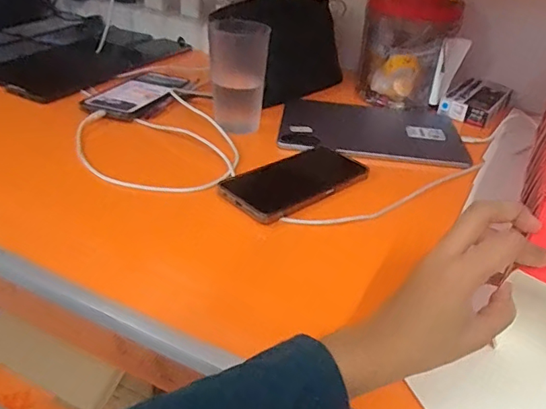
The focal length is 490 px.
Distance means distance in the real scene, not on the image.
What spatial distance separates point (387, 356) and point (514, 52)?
751 mm

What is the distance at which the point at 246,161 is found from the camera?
0.625 meters

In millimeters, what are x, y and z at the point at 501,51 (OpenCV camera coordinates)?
(402, -269, 841)

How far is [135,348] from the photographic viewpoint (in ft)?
1.273

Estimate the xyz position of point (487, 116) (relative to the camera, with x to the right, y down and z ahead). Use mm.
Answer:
(321, -132, 714)

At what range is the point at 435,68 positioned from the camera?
2.388 feet

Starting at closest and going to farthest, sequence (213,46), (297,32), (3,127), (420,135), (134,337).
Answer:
(134,337) < (213,46) < (420,135) < (297,32) < (3,127)

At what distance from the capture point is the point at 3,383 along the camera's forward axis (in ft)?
4.120

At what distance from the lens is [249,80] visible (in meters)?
0.623

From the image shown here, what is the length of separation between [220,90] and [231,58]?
0.145ft

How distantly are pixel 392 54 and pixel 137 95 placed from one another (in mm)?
373

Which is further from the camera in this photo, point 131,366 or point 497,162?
point 497,162

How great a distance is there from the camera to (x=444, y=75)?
731 millimetres

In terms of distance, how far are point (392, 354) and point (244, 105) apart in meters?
0.435

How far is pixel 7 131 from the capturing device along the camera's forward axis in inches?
51.08

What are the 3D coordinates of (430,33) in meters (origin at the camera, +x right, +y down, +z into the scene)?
(0.232, -0.252, 0.712)

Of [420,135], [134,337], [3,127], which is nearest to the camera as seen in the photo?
[134,337]

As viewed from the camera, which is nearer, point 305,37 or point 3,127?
point 305,37

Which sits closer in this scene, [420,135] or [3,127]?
[420,135]

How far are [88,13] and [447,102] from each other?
2.338 ft

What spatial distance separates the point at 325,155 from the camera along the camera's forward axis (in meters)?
0.665

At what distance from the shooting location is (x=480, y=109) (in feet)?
2.360

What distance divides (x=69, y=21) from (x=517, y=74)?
84.0cm
